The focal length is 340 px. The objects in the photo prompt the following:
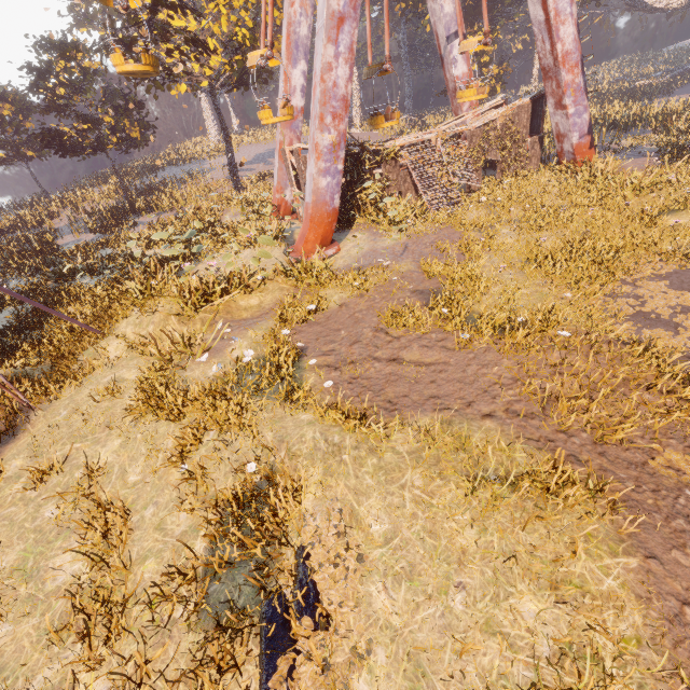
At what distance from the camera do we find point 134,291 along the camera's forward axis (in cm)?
1277

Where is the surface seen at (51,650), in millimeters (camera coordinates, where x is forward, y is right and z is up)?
(4492, -3825, -3980)

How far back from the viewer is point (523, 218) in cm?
1488

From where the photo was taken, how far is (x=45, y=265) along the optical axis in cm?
2016

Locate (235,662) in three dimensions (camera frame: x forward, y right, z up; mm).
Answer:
(3852, -1222, -3545)

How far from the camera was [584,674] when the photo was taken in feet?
10.8

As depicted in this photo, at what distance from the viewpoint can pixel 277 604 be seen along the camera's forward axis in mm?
4203

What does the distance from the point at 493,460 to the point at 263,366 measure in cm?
473

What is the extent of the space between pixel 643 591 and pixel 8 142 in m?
47.8

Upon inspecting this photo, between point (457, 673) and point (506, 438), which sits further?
point (506, 438)

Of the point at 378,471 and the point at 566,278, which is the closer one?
the point at 378,471

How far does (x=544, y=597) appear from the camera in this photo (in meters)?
3.68

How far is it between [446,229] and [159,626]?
15.0m

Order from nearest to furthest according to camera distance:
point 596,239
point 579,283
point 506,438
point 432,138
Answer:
point 506,438 < point 579,283 < point 596,239 < point 432,138

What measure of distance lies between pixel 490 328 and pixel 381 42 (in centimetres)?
8574

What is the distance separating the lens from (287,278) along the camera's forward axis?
1230cm

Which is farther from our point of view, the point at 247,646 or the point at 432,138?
the point at 432,138

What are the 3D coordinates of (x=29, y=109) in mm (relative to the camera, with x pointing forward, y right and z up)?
(32531, -29736, 22213)

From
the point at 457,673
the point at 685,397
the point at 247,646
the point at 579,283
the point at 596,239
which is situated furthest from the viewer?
the point at 596,239

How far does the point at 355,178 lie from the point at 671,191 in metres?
12.7

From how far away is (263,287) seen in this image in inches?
504

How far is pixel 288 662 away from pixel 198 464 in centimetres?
310

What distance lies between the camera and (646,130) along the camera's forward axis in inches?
978
